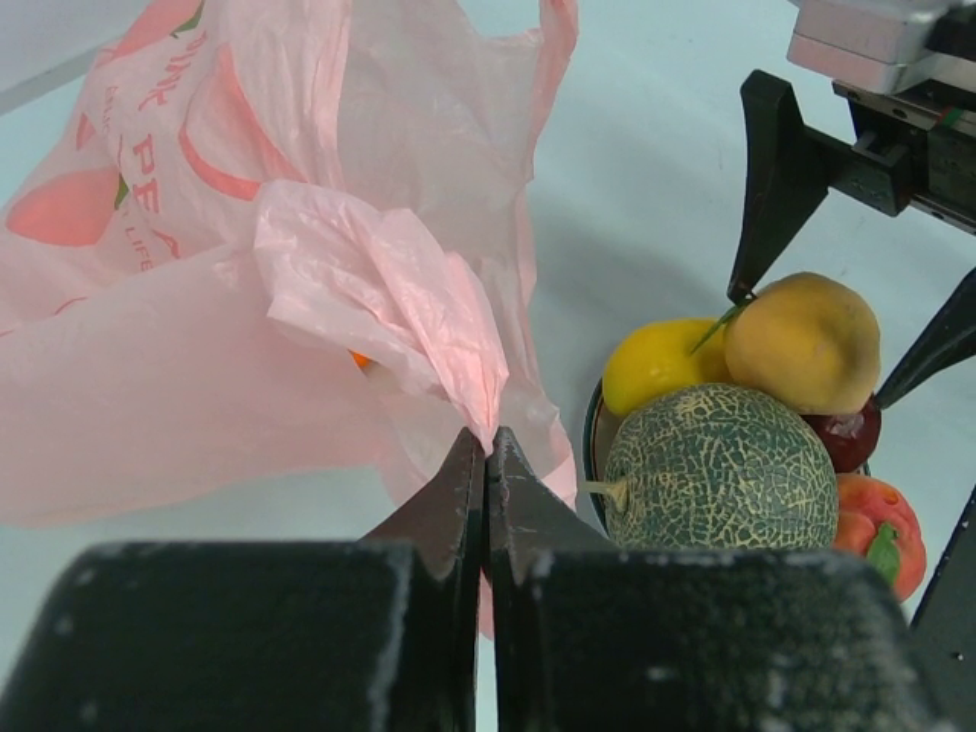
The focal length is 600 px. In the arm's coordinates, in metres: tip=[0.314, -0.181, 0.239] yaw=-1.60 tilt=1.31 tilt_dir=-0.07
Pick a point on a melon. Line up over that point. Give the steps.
Melon: at (717, 465)
Spot straight below the gripper: (485, 441)
Gap right in the image ≈ 0.127 m
Gap up in the image ≈ 0.030 m (as if seen from straight overhead; perspective puts the point's pixel below the landing spot)
Image right, in the arm's axes = (cos(yaw), sin(yaw)) = (cos(-1.60), sin(-1.60)) = (-0.029, -1.000)
Image up, in the arm's axes = (-sin(yaw), cos(yaw)) = (1.000, -0.029)
Move = gap right × image right + gap up × image up = 0.127 × (-0.029, -1.000) + 0.030 × (1.000, -0.029) = (0.026, -0.128) m
New position = tip + move = (0.314, -0.181) + (0.026, -0.128) = (0.340, -0.309) m
Length of the move = √(0.026² + (-0.128)²) = 0.131 m
Lined up before the move (within 0.02 m)? 0.131 ≥ 0.02, so no
